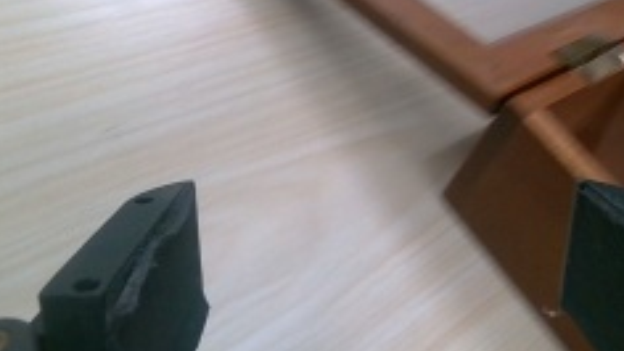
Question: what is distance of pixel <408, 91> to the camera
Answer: 0.222 m

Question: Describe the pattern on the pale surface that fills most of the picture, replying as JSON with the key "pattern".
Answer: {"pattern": "streaky wood grain"}

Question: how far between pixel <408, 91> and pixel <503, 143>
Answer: 0.065 m

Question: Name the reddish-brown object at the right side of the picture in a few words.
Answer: An open hinged wooden box

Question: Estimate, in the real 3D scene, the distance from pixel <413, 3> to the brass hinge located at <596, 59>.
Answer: 0.061 m

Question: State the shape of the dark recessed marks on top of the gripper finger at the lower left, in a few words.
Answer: Small and round

